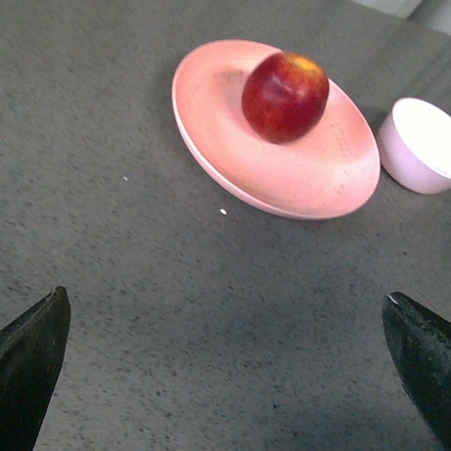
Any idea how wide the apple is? 0.082 m
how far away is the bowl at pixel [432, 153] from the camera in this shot 0.463 m, roughly.
